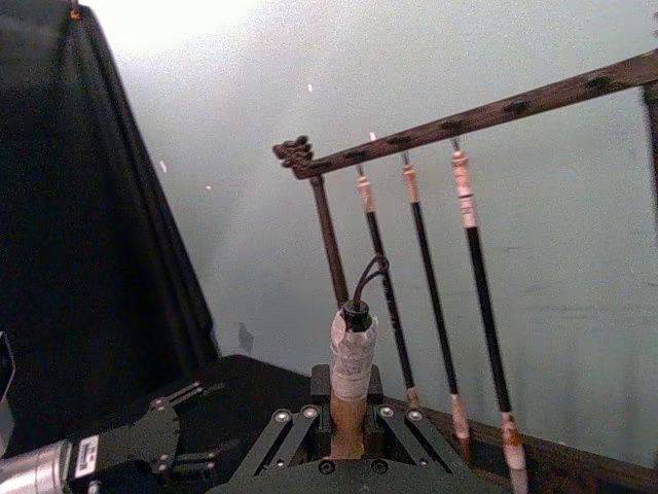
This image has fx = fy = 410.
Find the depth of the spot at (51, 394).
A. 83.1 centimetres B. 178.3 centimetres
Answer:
A
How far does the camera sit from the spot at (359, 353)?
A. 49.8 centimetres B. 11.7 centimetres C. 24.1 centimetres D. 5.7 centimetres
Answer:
B
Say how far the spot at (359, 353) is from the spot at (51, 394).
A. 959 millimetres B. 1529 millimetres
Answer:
A
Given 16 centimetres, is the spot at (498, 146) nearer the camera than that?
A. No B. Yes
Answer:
A
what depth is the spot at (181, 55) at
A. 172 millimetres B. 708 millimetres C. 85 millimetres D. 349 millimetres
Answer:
B
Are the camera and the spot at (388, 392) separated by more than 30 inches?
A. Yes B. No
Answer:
B
